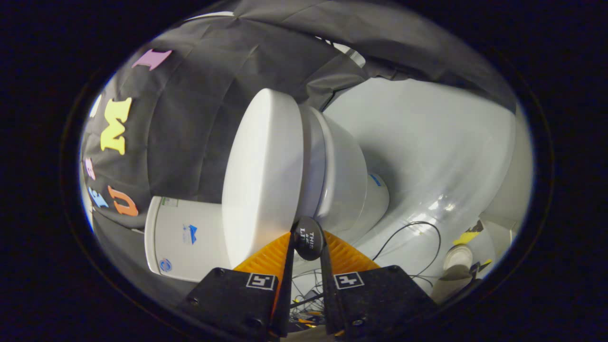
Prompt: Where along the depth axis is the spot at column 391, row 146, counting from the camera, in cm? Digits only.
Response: 45.1

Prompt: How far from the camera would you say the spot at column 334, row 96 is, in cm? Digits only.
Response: 74.3

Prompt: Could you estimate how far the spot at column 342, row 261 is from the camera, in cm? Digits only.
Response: 8.3

